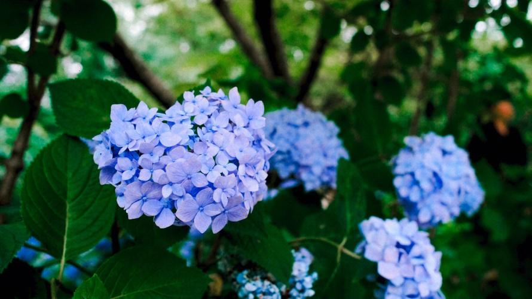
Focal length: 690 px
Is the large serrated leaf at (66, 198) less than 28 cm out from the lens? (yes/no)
No.
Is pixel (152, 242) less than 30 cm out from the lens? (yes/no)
No.
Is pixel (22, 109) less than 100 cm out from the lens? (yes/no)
Yes.
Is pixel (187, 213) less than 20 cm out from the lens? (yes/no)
No.
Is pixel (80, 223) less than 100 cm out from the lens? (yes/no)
Yes.
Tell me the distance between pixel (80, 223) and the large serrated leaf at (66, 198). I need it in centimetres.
2.7
